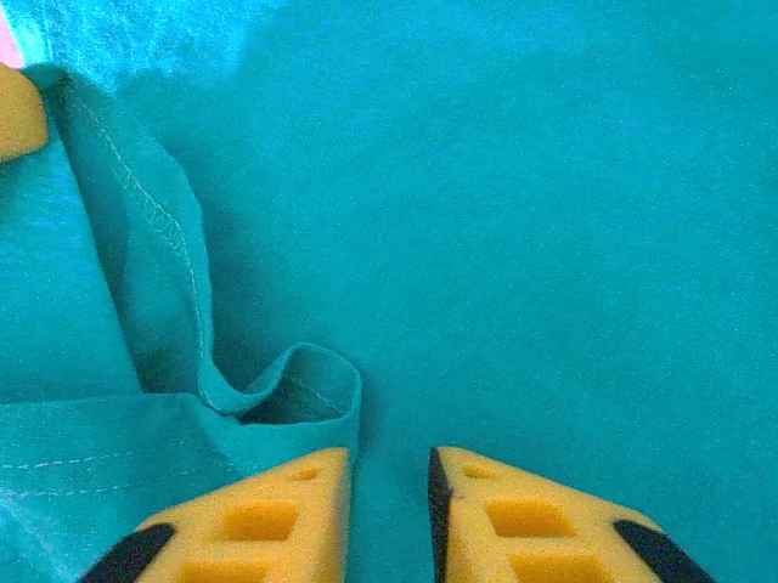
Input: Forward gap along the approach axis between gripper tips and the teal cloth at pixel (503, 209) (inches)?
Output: 1.4
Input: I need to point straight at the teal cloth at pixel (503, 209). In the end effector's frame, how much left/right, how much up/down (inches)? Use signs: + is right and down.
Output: (1.0, -1.7)
